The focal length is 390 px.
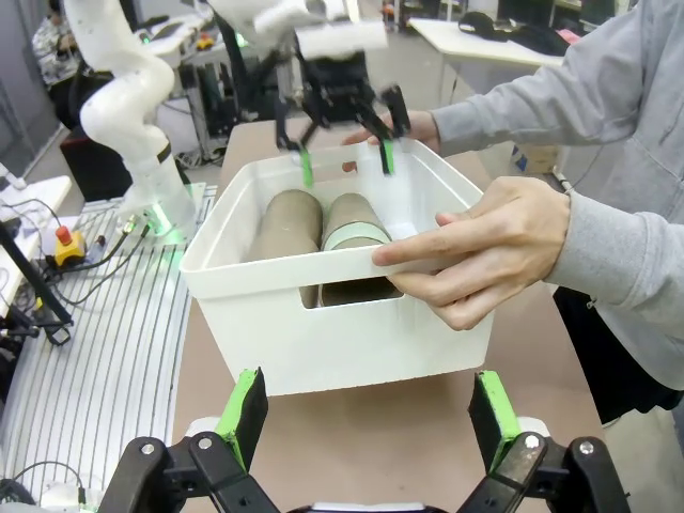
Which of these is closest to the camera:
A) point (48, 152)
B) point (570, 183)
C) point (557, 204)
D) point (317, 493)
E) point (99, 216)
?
point (557, 204)

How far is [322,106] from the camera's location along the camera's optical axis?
367 mm

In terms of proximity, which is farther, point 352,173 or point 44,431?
point 44,431

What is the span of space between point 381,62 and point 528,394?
14.197ft

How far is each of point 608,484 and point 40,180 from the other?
13.070 ft

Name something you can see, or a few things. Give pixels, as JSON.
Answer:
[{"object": "basket", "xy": [321, 289]}]

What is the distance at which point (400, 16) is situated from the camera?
4.66 metres

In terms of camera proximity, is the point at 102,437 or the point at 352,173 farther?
the point at 102,437

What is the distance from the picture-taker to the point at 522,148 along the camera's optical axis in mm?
2307

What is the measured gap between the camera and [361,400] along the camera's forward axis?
49.2cm

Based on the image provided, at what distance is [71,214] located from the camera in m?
2.12

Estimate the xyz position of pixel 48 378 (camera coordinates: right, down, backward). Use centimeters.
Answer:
(-63.5, 23.3, -63.7)

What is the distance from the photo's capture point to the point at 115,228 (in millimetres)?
924

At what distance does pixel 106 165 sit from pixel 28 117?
2245 millimetres

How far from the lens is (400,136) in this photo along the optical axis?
1.355ft

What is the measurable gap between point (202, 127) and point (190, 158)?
9.29 inches

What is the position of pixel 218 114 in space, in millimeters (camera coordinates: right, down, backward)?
(-905, -1147, -2562)

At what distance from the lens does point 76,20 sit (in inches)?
18.85
